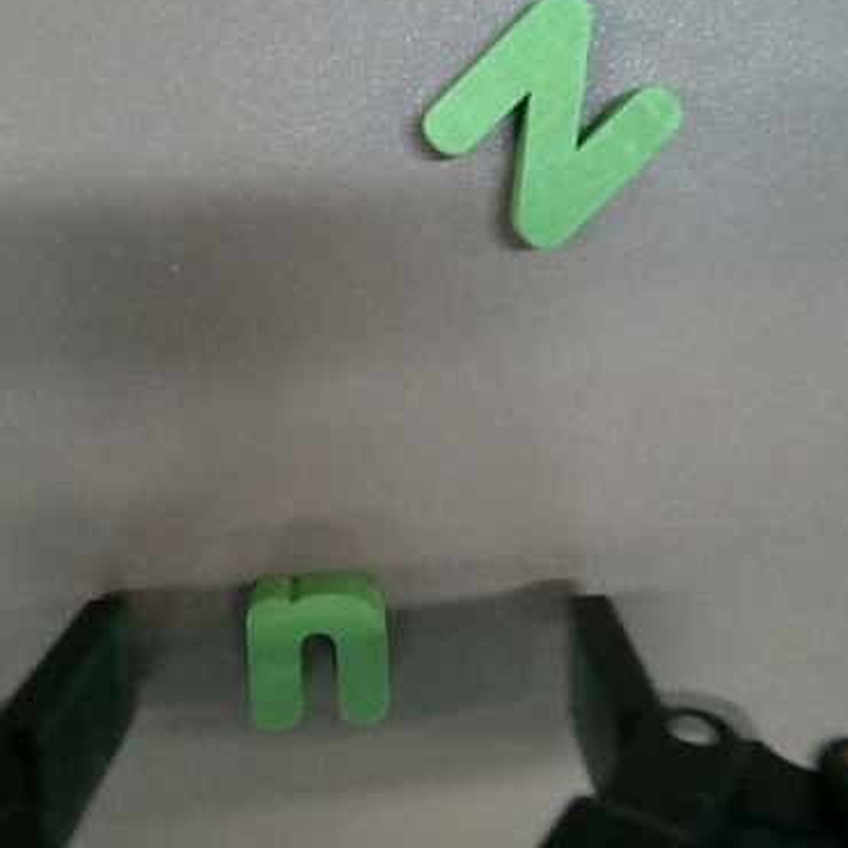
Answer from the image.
Filling the blank in 'the green Z-shaped letter located at [569, 177] is to the ___ of the small green letter located at [335, 606]', which word makes it false, left or right?
Left

With 12 o'clock as straight ahead, which is closer to the direction of the green Z-shaped letter located at [569, 177] for a viewer at the camera looking where it looks: 3 o'clock or 9 o'clock?
3 o'clock

